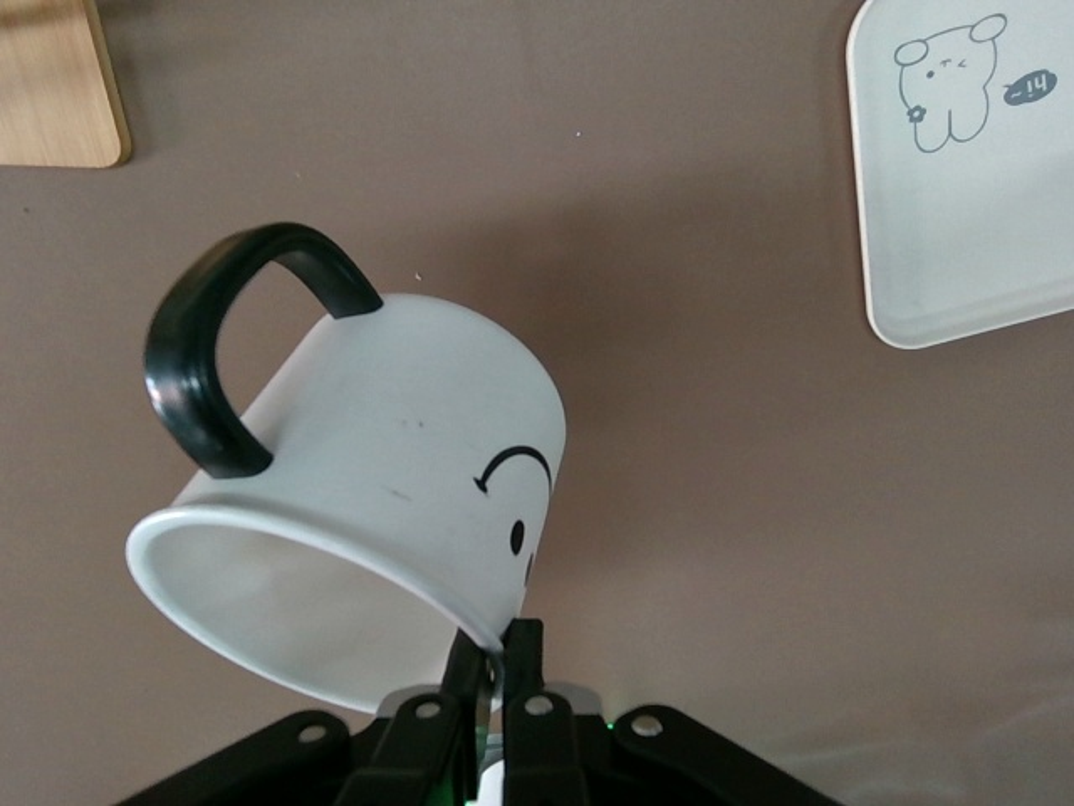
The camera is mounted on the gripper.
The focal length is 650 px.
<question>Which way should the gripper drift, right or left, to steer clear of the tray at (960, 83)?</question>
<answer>left</answer>
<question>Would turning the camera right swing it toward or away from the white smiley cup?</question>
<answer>away from</answer>
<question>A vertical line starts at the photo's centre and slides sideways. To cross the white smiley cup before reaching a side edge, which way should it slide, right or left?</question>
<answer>left</answer>
